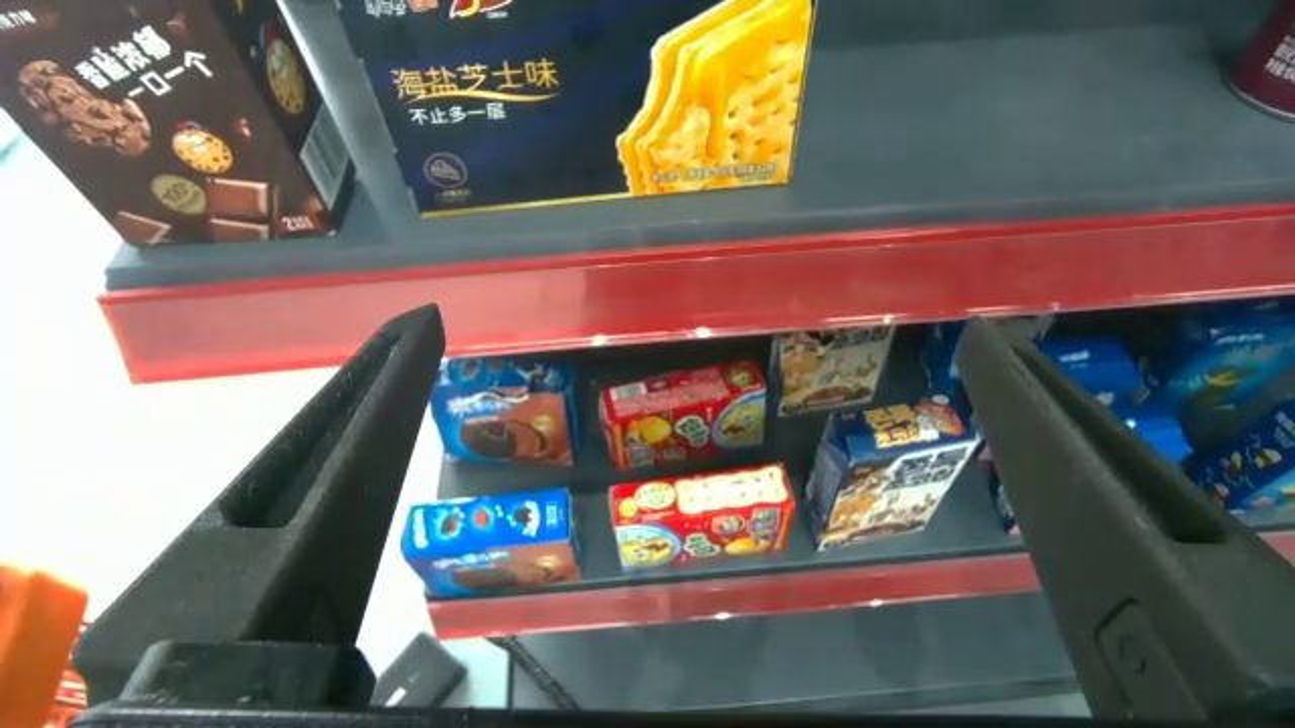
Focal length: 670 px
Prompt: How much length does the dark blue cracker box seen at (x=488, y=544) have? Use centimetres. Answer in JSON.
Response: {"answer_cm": 13.0}

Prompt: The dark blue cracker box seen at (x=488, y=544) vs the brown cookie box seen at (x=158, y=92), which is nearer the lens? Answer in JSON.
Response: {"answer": "brown cookie box"}

